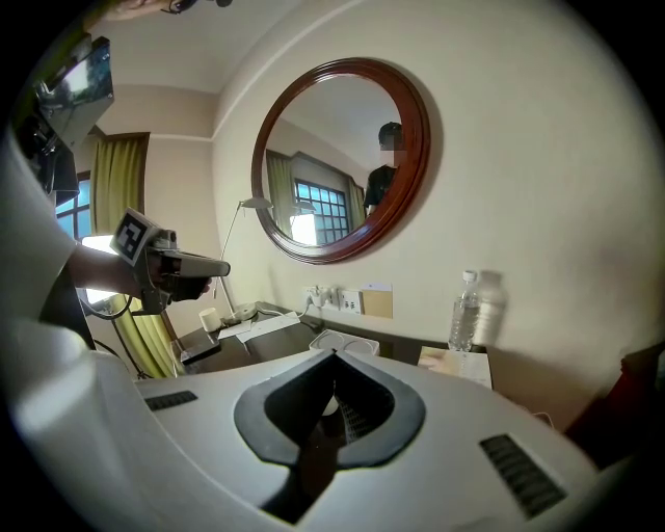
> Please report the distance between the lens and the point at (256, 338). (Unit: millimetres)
547 millimetres.
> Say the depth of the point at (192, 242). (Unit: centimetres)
102.1 centimetres.
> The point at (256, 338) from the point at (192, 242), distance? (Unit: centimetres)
110.2 centimetres.
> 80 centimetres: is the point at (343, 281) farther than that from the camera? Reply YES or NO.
NO.
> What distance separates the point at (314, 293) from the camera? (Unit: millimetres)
560 millimetres.
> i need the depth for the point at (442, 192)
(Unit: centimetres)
31.4 centimetres.
